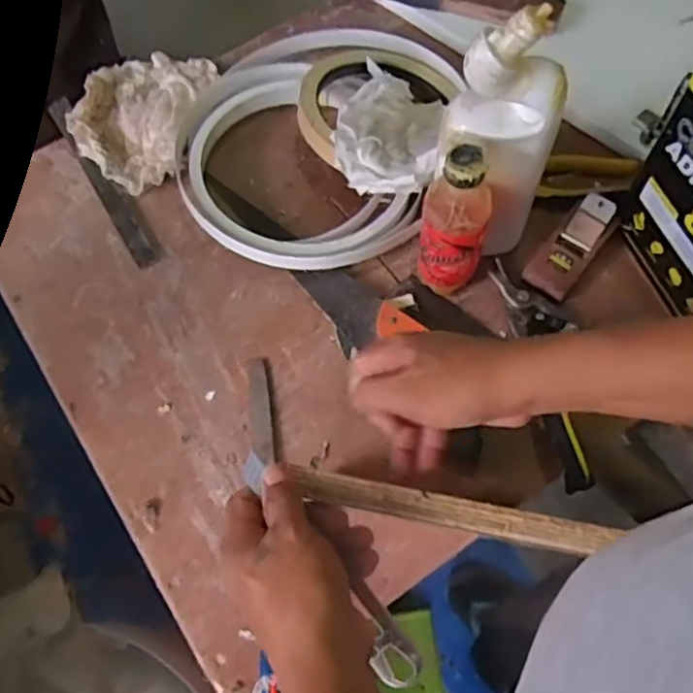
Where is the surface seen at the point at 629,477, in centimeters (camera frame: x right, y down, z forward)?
(23.2, 10.7, 55.0)

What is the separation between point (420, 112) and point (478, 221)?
22.7 cm

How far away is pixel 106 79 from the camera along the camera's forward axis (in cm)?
76.0

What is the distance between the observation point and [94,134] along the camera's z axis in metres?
0.711

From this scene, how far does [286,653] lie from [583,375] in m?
0.219

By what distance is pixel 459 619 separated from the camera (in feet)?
4.002

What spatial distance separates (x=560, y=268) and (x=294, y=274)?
0.255 metres

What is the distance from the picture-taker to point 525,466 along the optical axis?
58.6 cm

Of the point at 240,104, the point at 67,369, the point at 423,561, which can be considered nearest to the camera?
the point at 423,561

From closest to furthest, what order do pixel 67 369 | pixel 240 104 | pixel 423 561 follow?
pixel 423 561 → pixel 67 369 → pixel 240 104

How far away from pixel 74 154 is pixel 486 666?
3.507 feet

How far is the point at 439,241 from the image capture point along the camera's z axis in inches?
22.27

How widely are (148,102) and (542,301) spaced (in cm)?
46.7

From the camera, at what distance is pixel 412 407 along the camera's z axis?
15.78 inches

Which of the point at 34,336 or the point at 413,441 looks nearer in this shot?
the point at 413,441

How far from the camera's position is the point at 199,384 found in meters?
0.623

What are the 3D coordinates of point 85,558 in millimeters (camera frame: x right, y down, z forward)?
(-523, 425, 1348)

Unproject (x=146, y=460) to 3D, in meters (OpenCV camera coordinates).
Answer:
(-0.180, 0.102, 0.602)

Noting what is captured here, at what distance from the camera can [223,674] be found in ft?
1.739

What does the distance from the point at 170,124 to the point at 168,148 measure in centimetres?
3.4

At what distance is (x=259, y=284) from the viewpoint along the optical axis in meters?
0.674

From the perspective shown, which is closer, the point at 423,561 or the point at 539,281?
the point at 423,561
